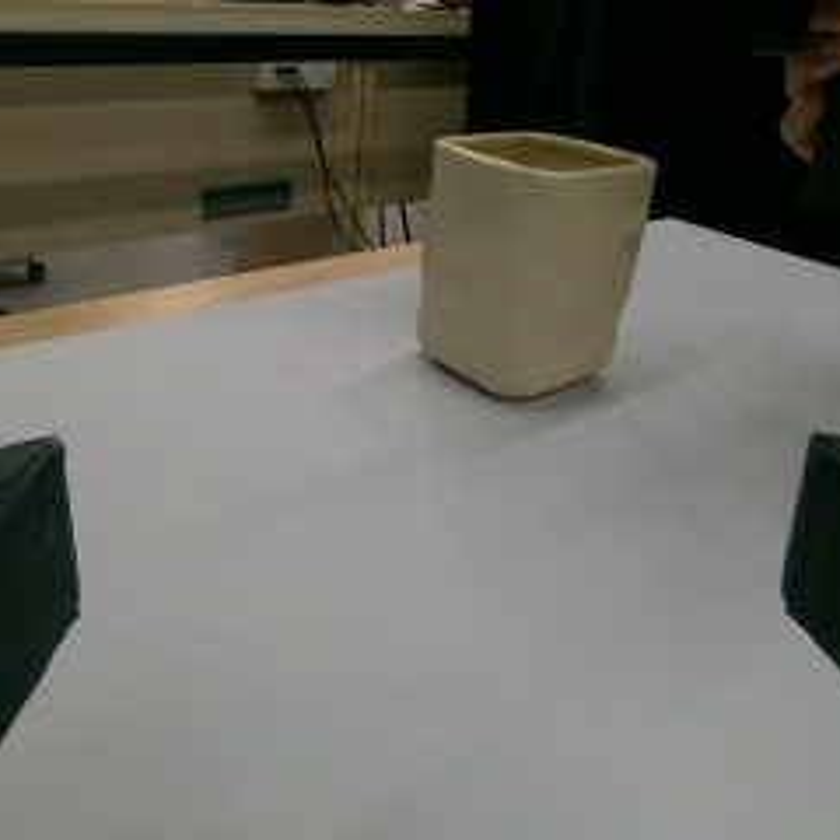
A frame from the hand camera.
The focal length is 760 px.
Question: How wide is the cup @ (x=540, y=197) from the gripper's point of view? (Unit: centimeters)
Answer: 9.8 centimeters

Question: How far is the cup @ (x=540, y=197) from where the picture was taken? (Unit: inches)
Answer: 12.1 inches

